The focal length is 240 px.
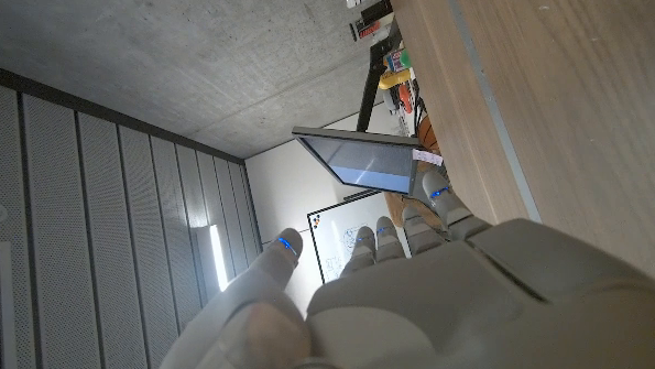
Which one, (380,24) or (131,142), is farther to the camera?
(131,142)

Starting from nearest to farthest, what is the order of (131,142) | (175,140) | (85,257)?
(85,257) → (131,142) → (175,140)

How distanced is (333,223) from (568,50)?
6.702 feet

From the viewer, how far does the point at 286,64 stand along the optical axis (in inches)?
61.46

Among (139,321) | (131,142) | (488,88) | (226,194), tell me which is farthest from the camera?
(226,194)

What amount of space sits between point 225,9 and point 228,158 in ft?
4.841

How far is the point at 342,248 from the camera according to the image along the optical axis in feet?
6.884

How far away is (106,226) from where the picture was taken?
1.313m

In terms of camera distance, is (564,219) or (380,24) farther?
(380,24)

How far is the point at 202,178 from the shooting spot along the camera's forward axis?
80.74 inches

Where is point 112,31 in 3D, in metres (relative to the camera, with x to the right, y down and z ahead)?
(-0.911, -0.595, 1.079)

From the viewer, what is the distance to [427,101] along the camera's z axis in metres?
0.505

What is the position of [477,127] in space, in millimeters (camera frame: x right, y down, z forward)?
(187, -65, 305)

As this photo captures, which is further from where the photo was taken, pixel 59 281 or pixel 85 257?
pixel 85 257

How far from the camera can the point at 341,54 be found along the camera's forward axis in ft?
5.305

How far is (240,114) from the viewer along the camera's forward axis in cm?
191.5

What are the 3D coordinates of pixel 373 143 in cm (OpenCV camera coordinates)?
(12.8, -10.2, 67.9)

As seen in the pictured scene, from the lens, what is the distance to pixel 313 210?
2425mm

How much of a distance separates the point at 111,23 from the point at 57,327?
121.2 cm

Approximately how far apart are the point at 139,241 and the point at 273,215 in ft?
4.047

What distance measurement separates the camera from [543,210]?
21.5cm

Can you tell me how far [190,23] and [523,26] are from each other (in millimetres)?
1351

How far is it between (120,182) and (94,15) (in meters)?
0.791
